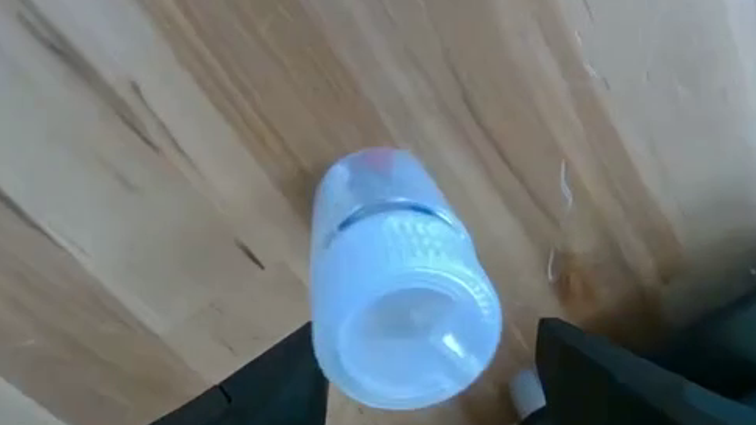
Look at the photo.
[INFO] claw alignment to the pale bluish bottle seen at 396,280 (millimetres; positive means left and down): (+10, -24)
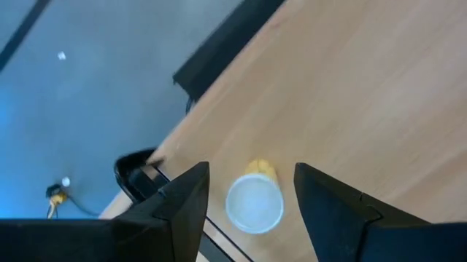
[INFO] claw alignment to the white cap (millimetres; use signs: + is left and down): (+1, +13)
